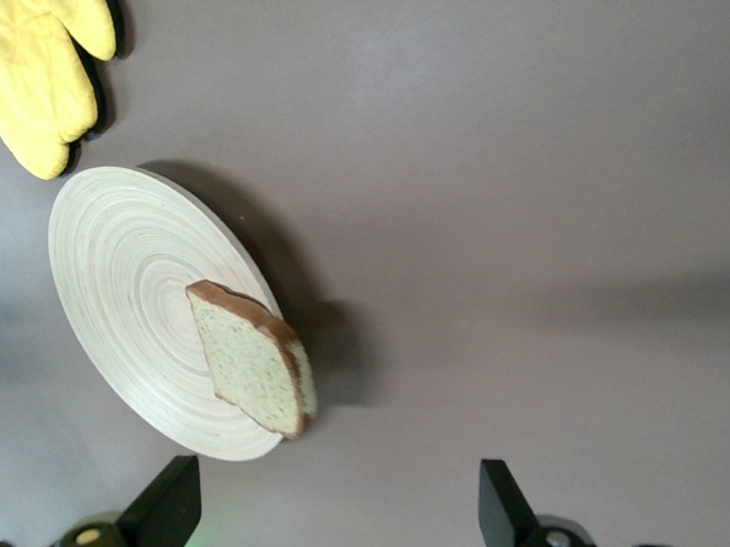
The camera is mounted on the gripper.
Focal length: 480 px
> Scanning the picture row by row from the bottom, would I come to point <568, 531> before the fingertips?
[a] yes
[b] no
[a]
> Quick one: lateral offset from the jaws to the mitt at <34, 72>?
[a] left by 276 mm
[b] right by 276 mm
[a]
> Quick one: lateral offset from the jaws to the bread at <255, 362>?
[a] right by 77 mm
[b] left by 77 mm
[b]
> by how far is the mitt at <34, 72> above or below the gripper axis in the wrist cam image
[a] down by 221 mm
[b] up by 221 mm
[b]
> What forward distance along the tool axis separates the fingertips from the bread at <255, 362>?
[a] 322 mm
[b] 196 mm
[b]
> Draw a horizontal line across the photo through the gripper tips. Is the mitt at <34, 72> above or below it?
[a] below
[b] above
[b]
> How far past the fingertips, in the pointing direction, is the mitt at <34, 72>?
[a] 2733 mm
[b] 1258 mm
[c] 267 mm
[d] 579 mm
[c]
